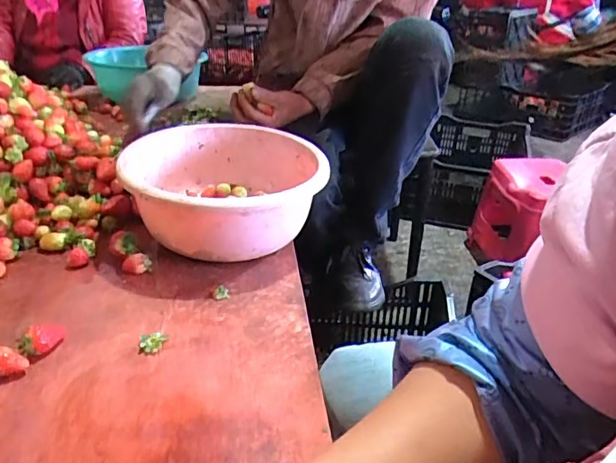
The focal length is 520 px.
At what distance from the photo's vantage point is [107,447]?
1.310 feet

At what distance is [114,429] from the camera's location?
1.360 feet

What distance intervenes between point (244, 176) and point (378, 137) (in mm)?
342

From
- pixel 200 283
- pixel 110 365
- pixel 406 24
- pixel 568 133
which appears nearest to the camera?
pixel 110 365

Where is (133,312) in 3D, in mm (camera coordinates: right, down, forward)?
(-189, 88, 557)

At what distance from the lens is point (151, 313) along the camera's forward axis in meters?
0.556

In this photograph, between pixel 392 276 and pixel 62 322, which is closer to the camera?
pixel 62 322

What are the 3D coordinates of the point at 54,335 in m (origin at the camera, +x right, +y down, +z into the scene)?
(-0.247, 0.101, 0.499)

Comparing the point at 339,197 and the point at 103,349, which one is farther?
the point at 339,197

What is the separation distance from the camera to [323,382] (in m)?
0.470

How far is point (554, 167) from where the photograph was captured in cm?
140.4

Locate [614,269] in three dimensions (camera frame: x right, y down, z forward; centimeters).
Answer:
(14.0, 1.7, 23.9)

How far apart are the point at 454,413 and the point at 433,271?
3.748ft

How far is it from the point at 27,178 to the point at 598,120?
259.2cm

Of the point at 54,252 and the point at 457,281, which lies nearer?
the point at 54,252

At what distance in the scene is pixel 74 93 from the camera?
122.2 cm

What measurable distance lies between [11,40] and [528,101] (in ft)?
6.959

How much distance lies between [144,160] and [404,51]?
0.486 meters

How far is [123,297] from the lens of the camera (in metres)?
0.582

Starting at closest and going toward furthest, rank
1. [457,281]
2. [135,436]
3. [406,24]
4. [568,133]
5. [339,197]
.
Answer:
[135,436], [406,24], [339,197], [457,281], [568,133]

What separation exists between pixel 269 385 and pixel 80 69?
124.5cm

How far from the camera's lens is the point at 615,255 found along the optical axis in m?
0.237

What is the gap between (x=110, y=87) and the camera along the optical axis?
4.008 feet
